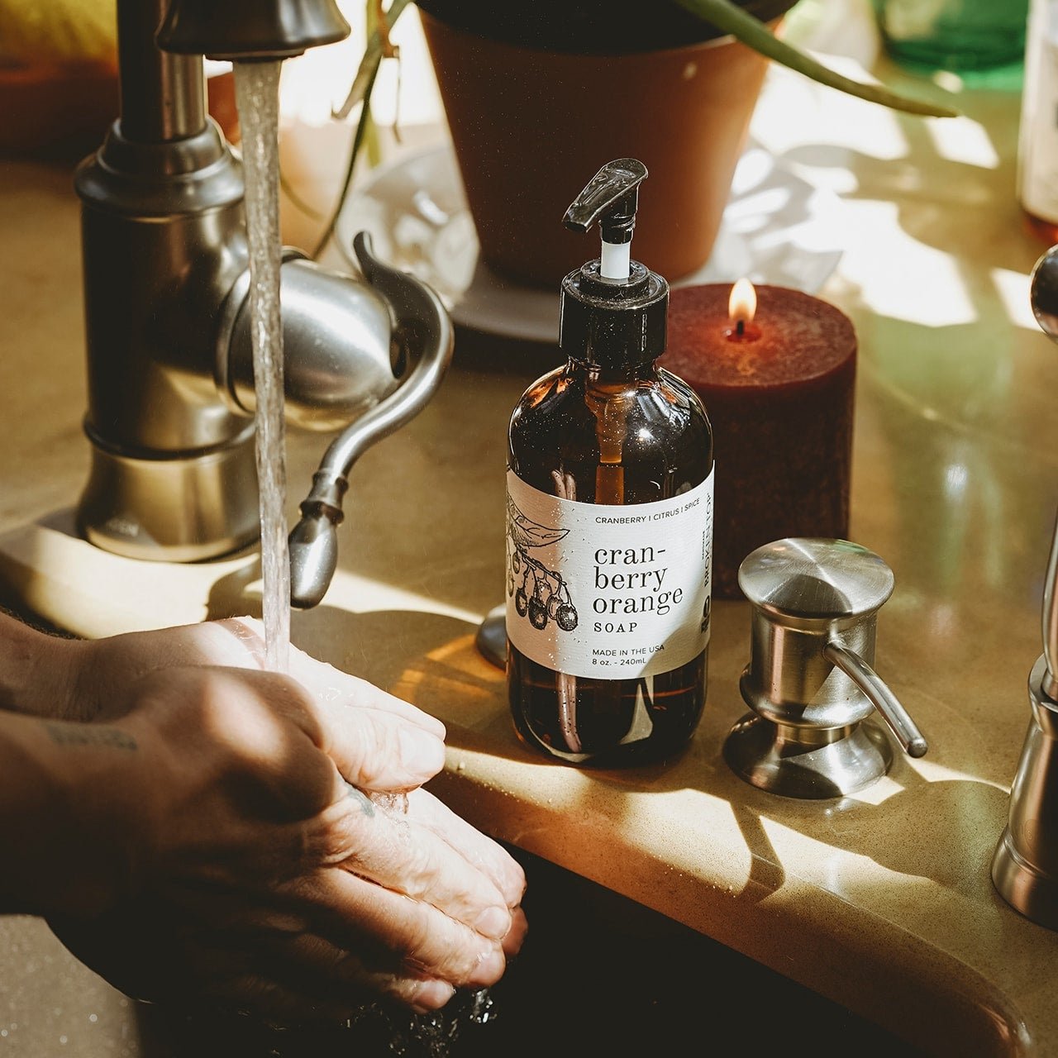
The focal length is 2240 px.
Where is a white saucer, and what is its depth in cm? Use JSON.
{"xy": [501, 307], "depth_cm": 83.8}
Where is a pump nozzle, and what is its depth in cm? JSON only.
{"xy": [611, 212], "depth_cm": 62.6}
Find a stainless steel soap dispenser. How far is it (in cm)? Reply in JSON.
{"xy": [815, 671], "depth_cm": 65.2}
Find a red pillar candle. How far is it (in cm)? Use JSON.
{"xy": [767, 414], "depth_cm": 71.0}
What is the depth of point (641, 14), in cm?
74.7
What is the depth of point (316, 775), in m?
0.60
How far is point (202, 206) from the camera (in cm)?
71.5
